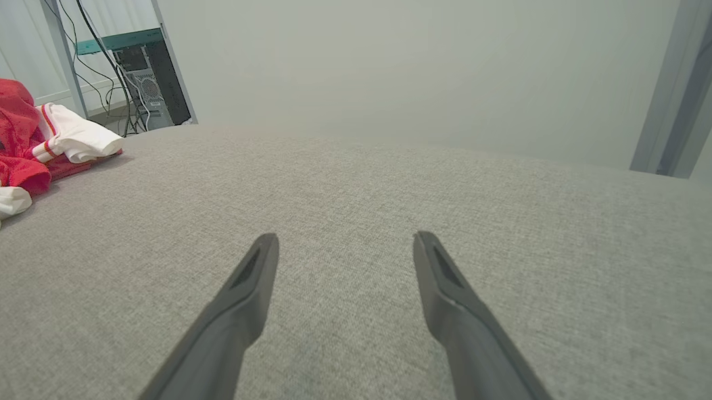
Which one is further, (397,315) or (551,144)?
(551,144)

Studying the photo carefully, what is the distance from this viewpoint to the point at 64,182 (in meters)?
0.29

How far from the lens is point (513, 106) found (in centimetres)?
47.5

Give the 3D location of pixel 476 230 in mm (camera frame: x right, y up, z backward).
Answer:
(58, -14, -165)

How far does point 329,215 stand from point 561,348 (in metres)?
0.12

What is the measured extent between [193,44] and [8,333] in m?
0.72

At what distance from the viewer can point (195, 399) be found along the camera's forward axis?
0.191 feet

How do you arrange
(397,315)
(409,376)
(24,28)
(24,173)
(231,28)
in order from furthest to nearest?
(24,28)
(231,28)
(24,173)
(397,315)
(409,376)

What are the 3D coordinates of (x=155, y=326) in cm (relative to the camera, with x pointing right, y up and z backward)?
(-8.0, -5.1, -13.1)

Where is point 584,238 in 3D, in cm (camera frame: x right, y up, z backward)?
(10.2, -1.7, -15.3)

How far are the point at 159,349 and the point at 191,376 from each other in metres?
0.08

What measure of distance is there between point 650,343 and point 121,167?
0.39 m

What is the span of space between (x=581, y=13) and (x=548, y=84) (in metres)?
0.09

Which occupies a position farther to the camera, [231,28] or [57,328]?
[231,28]

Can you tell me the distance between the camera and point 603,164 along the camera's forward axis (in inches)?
17.78

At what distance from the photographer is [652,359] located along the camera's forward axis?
10.0 cm

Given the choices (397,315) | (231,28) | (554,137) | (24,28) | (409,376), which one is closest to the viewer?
(409,376)

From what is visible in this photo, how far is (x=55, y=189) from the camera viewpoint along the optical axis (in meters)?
0.28

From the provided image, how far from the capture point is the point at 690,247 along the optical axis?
0.14m

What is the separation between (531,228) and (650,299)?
5.3 centimetres

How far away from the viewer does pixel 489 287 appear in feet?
0.43

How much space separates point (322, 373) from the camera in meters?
0.11

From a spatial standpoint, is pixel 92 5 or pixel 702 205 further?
pixel 92 5
